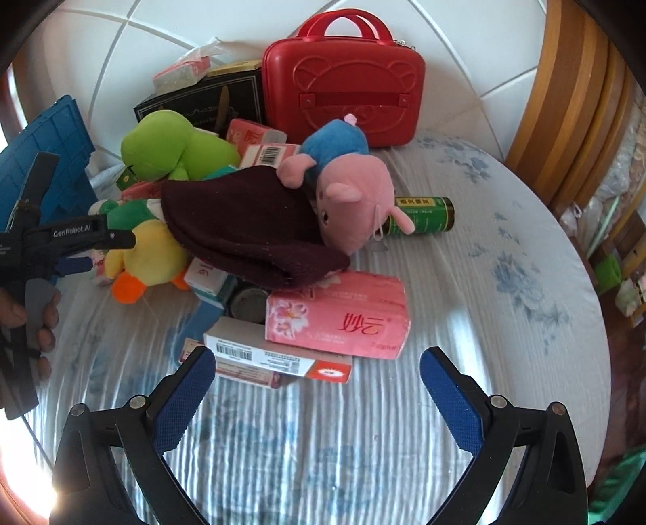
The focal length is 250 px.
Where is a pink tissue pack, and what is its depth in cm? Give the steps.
Position in the image: (353, 312)
Opposite edges: (267, 301), (410, 321)
Span in pixels = sqrt((410 - 267)**2 + (321 - 301)**2) = 144 px
Real span ~ 11.5 cm
Distance = focal length * real span / span in pixels = 250 * 11.5 / 144 = 20.0 cm
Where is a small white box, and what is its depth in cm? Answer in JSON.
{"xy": [212, 285], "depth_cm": 22.2}
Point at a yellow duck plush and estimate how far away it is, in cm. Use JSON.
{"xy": [158, 259], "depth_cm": 21.7}
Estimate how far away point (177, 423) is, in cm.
6.9
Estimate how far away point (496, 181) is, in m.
0.437
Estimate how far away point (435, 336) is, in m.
0.257
